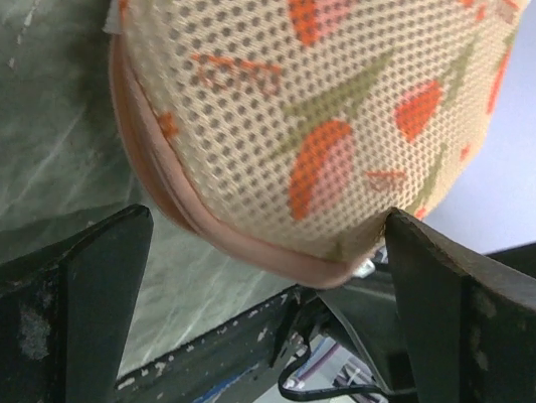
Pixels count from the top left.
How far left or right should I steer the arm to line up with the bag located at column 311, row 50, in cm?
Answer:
Estimate: 1.3 cm to the right.
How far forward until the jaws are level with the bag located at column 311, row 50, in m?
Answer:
0.012 m along the approach axis.
